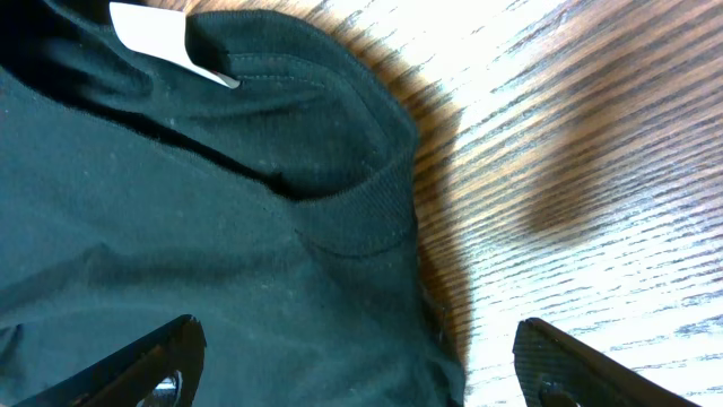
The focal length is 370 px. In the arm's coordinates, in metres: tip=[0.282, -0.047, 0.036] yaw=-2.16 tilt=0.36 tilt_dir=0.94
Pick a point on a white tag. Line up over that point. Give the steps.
White tag: at (149, 27)
Spot straight below the gripper: (395, 264)
Offset right in the picture ≈ -0.087 m
Offset up in the picture ≈ 0.074 m
Picture right, in the arm's axes = (cos(yaw), sin(yaw)) = (cos(-2.16), sin(-2.16)) = (-0.556, -0.831)
Picture up, in the arm's axes = (-sin(yaw), cos(yaw)) = (0.831, -0.556)
Move = offset right * picture right + offset up * picture up = -0.087 * (-0.556, -0.831) + 0.074 * (0.831, -0.556) = (0.110, 0.031) m
Goal = tip + move = (0.282, -0.047) + (0.110, 0.031) = (0.392, -0.016) m
Distance to move = sqrt(0.110^2 + 0.031^2) = 0.114 m
Lined up before moving (within 0.02 m)? 0.114 >= 0.02, so no
